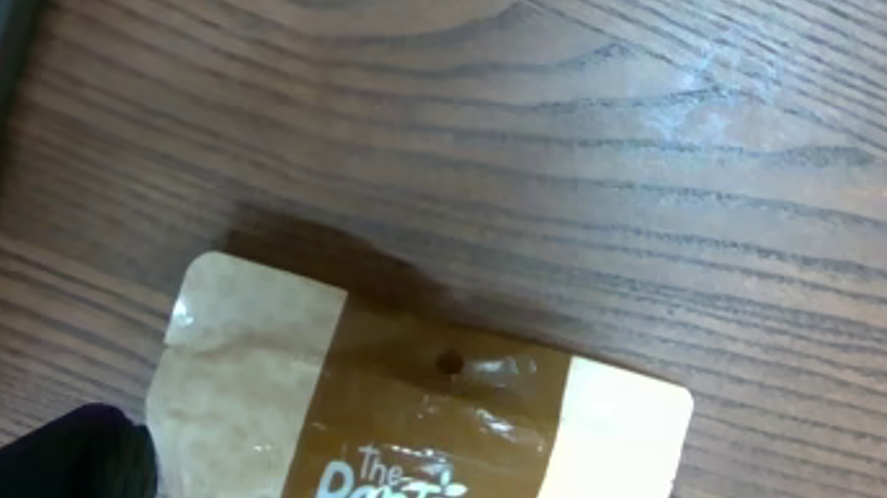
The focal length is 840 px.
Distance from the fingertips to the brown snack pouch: fourteen centimetres.
